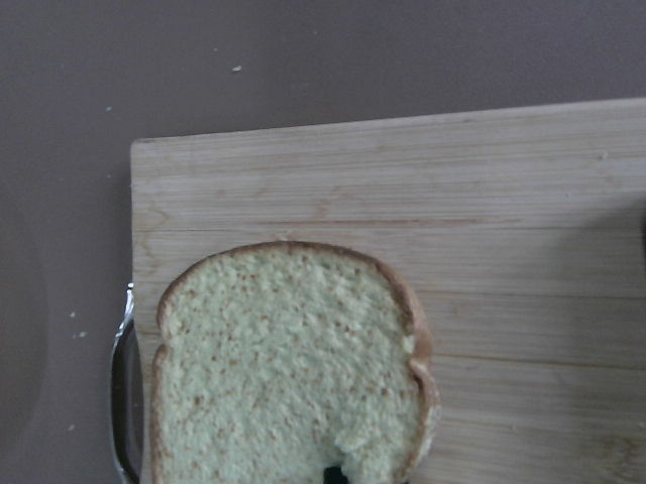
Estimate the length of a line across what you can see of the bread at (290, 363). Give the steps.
Physical size: about 10.5 cm
Edge pixels: (154, 363), (429, 363)
Size in pixels = 429 - 154 = 275 px
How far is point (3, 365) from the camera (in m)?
0.256
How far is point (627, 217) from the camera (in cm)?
15.0
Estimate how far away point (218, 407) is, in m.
0.172
